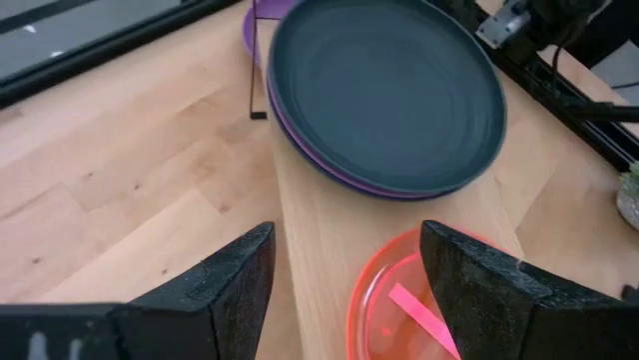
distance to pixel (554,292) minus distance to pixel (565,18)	-433 millimetres
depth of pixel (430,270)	99 millimetres
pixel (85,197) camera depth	349 millimetres
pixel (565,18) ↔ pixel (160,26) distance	602 millimetres
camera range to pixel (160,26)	440 millimetres
